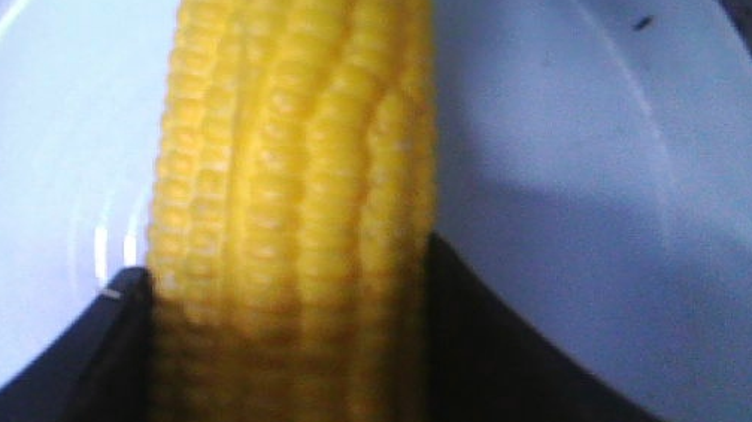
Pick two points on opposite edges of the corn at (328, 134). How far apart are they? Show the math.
Real span ~ 4.2 cm
Edges: (163, 134), (433, 134)
Apparent span = 433 - 163 = 270 px
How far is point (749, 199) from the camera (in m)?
0.120
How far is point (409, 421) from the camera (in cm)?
10.7
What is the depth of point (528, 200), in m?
0.138
